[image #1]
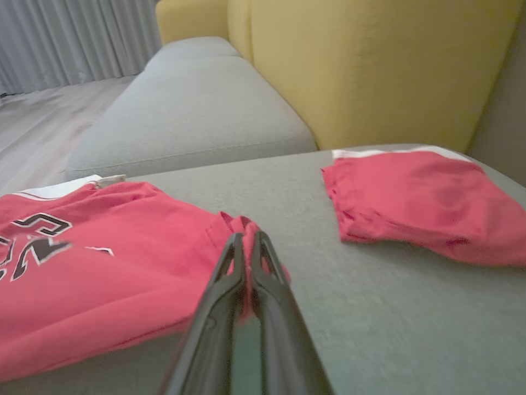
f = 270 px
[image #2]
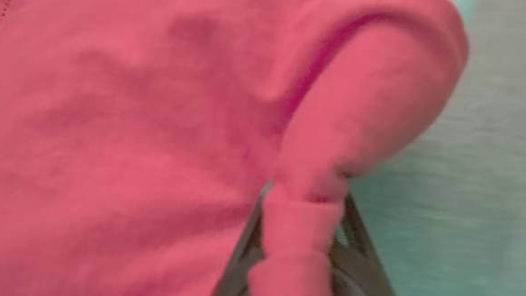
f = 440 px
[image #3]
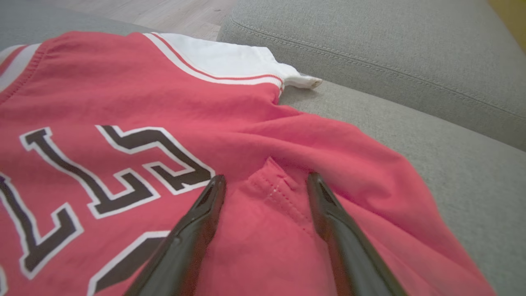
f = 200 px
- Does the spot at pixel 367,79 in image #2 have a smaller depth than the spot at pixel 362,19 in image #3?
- yes
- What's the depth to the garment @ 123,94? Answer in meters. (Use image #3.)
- 0.125 m
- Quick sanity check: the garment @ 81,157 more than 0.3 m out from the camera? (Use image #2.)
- no
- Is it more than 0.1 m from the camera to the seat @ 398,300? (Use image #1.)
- yes
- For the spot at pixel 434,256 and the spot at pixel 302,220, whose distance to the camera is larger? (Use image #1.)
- the spot at pixel 302,220
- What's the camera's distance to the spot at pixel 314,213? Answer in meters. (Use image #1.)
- 0.288 m
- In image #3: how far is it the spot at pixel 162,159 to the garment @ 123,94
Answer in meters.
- 0.063 m
